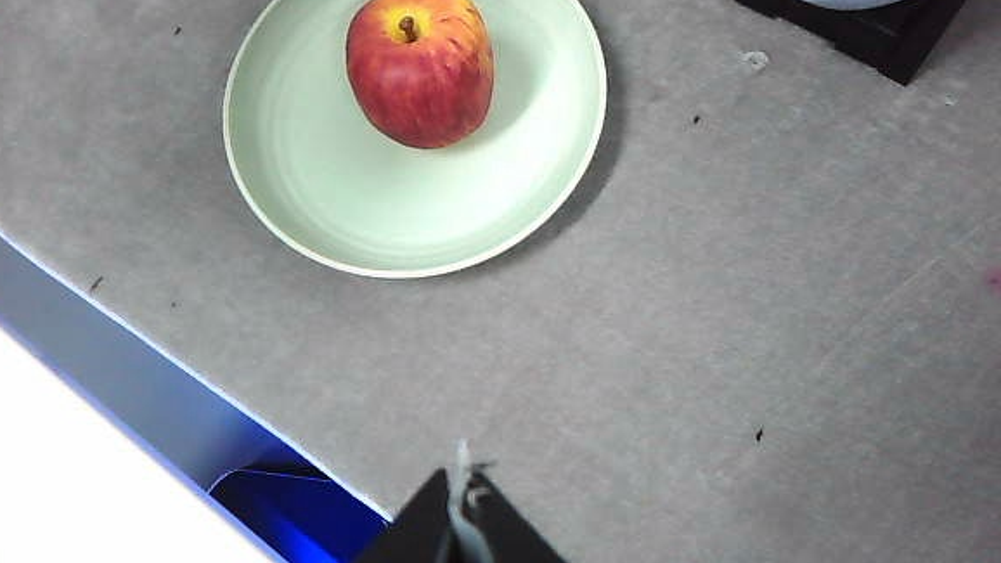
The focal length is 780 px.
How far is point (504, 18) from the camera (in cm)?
43.2
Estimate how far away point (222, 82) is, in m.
0.451
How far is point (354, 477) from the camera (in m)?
0.379
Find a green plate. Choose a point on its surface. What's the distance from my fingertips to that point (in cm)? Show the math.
Where the fingertips would meet: at (459, 489), depth ≈ 13.4 cm
Green plate: at (413, 203), depth ≈ 41.1 cm
Forward = object depth - fingertip depth = 41.1 - 13.4 = 27.7 cm
Right of the fingertips ≈ -2.5 cm
Down from the fingertips ≈ -9.7 cm
Straight-line distance = sqrt(forward^2 + right^2 + down^2) = sqrt(27.7^2 + (-2.5)^2 + (-9.7)^2) = 29.5 cm
